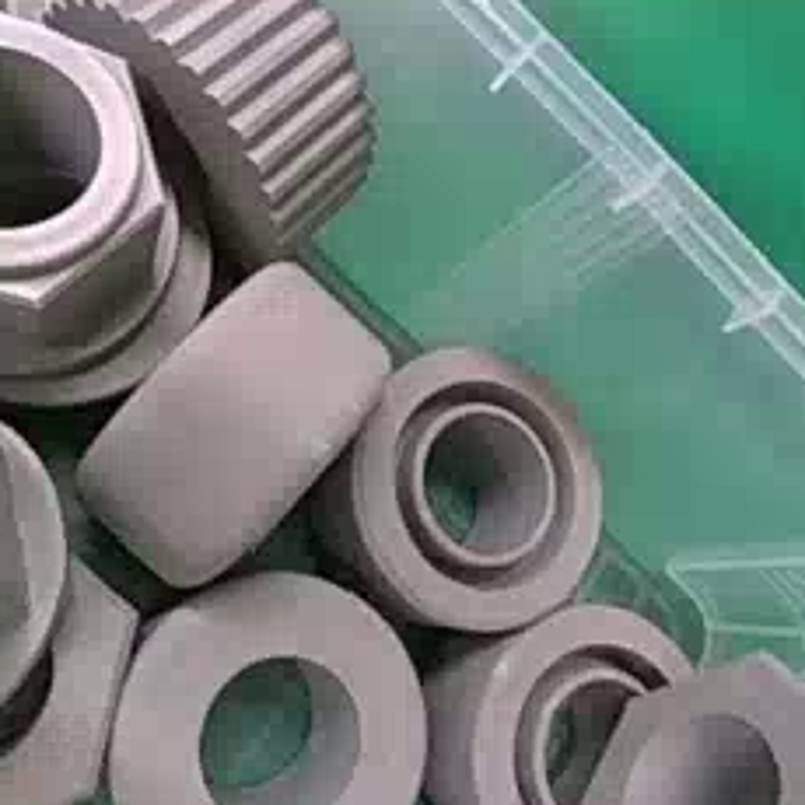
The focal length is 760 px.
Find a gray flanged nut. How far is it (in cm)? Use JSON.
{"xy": [470, 407], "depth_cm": 27.0}
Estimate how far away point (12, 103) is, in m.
0.21
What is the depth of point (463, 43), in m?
0.21
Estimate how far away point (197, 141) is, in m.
0.22
